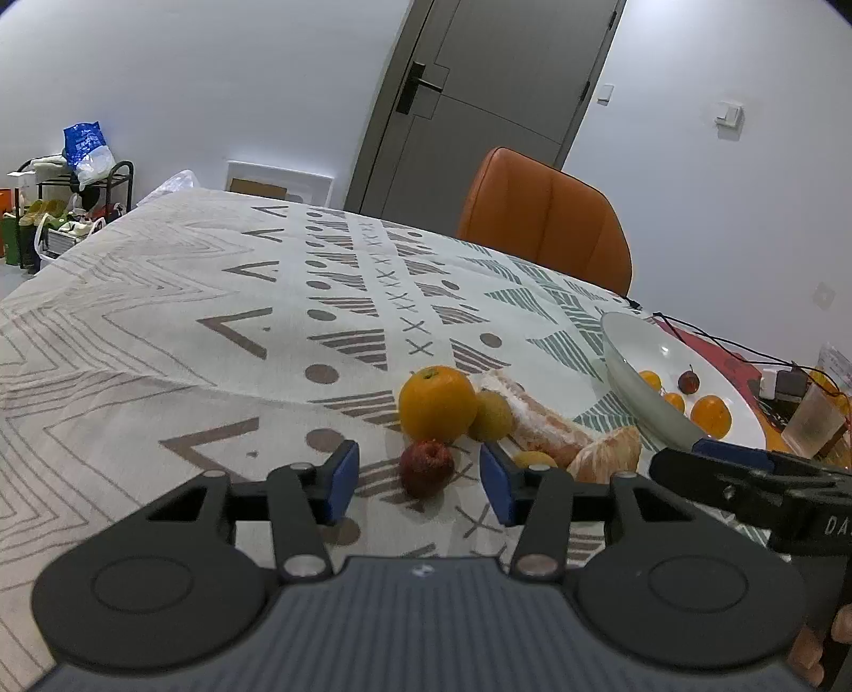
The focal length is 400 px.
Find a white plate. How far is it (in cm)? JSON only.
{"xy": [637, 344], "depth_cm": 36.9}
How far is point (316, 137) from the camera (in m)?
1.387
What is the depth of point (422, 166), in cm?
153.8
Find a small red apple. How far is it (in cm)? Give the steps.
Location: (427, 464)
Edge pixels: (423, 441), (430, 496)
Apparent span = √((430 − 423)² + (496 − 441)²) = 55 px
Actual span ≈ 2.4 cm
Distance from the camera = focal length × actual span ÷ apparent span = 400 × 2.4 ÷ 55 = 17.5 cm
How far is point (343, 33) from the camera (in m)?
1.145
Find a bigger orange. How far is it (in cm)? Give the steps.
Location: (436, 400)
Edge pixels: (398, 401), (477, 406)
Apparent span = √((477 − 398)² + (406 − 401)²) = 79 px
Actual span ≈ 3.8 cm
Distance from the camera = focal length × actual span ÷ apparent span = 400 × 3.8 ÷ 79 = 19.2 cm
